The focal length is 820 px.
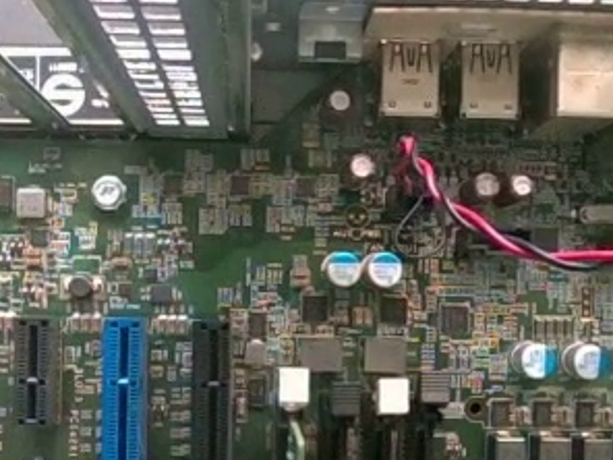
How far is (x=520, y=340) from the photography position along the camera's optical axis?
199 millimetres

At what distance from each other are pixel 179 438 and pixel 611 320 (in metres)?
0.109

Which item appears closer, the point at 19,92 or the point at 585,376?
the point at 19,92

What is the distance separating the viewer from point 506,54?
187 mm

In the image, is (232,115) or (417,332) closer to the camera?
(232,115)

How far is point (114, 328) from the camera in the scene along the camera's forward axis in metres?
0.184

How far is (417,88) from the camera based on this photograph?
18.6 centimetres

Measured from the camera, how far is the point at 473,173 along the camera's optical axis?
0.658 ft

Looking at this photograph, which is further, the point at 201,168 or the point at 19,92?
the point at 201,168

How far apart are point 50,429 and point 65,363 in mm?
16

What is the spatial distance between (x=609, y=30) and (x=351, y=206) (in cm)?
6.7

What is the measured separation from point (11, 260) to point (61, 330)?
21 millimetres

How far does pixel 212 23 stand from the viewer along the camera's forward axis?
11.6 cm

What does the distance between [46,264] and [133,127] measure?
0.129 feet

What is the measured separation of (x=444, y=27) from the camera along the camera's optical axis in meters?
0.177

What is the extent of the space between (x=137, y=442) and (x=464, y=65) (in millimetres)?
113

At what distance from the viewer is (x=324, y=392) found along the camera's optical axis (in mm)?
189

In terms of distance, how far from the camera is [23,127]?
0.631 ft

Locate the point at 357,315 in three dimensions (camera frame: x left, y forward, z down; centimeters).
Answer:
(-1.2, 19.7, 2.1)

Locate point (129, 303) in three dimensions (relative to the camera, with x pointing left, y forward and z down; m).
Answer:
(0.043, 0.194, 0.018)

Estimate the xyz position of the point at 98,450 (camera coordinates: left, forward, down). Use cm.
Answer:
(5.0, 19.0, 5.3)
